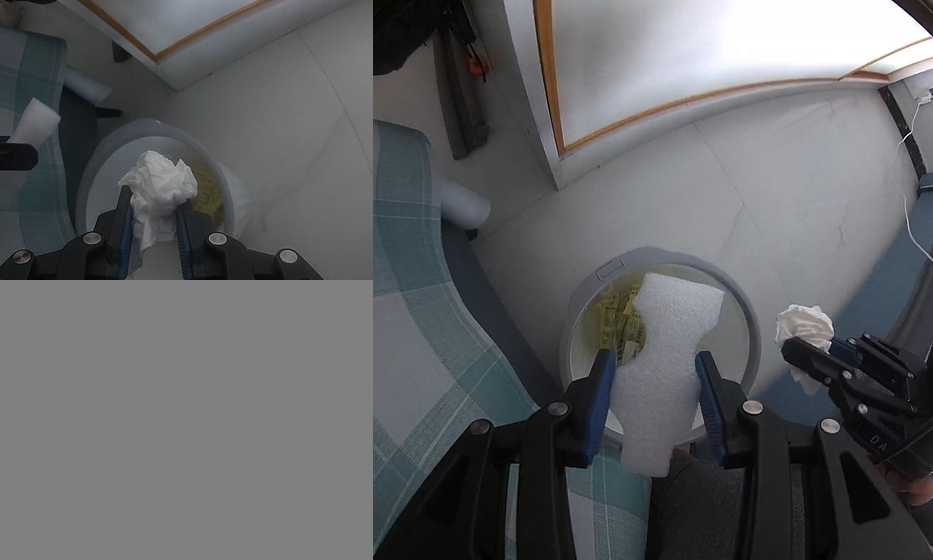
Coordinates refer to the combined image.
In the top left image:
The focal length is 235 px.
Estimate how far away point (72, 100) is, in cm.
41.1
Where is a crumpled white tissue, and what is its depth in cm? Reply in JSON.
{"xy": [159, 184], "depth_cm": 11.3}
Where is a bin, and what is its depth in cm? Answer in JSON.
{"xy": [88, 172], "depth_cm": 28.6}
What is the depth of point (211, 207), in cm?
36.1
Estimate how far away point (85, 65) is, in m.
0.730
